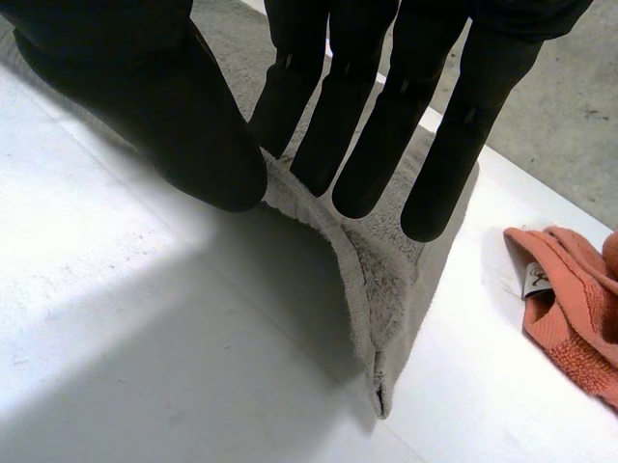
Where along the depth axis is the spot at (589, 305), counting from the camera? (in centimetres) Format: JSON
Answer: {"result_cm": 21.1}
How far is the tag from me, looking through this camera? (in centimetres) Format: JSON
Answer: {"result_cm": 25.7}
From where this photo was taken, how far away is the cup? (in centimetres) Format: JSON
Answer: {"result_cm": null}
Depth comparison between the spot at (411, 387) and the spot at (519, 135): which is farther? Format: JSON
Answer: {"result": "spot at (519, 135)"}
